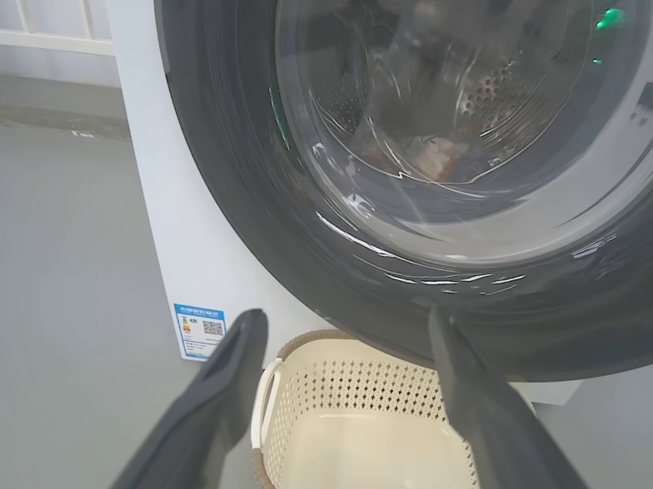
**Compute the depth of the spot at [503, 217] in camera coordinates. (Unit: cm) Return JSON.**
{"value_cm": 39.1}

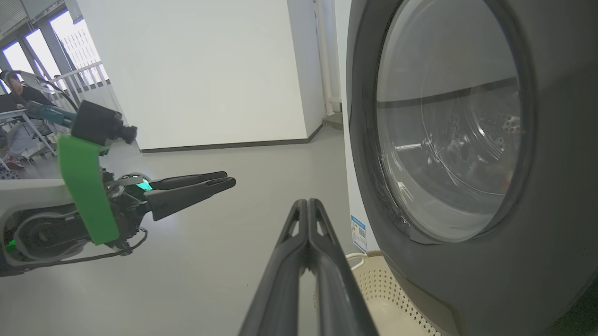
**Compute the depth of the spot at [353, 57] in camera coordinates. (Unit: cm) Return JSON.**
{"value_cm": 39.9}

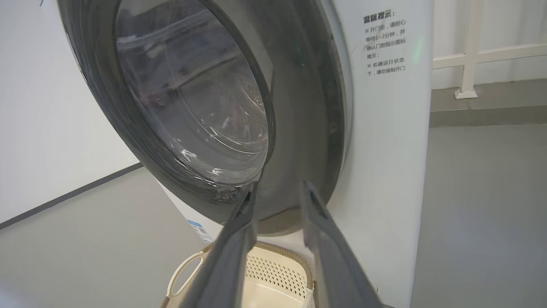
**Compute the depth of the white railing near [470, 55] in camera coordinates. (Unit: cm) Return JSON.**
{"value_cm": 70.7}

